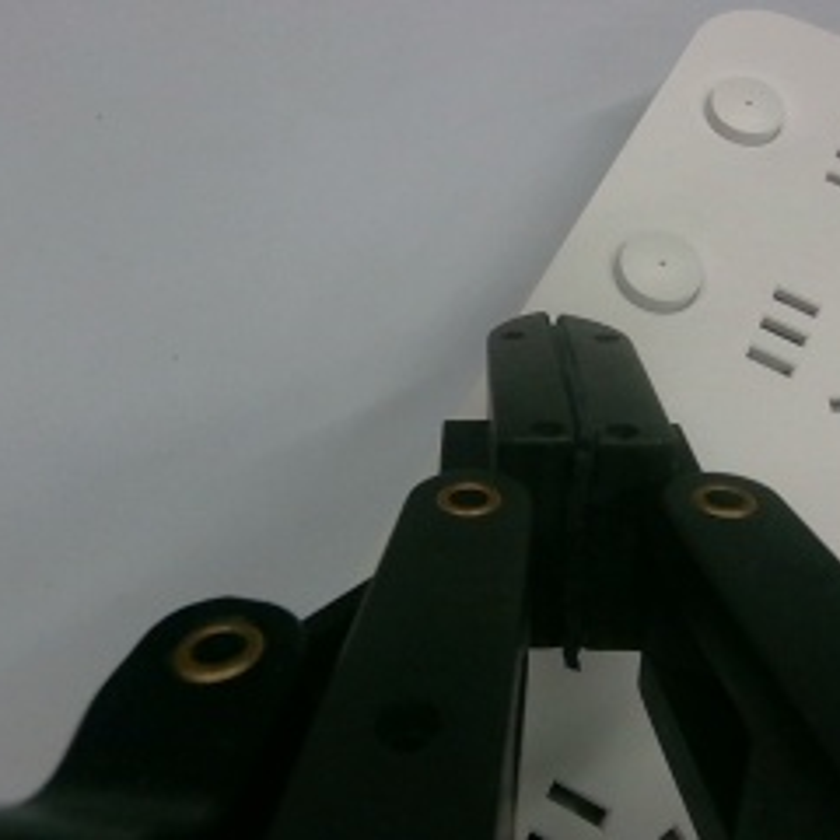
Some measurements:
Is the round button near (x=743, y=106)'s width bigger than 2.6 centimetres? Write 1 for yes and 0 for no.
0
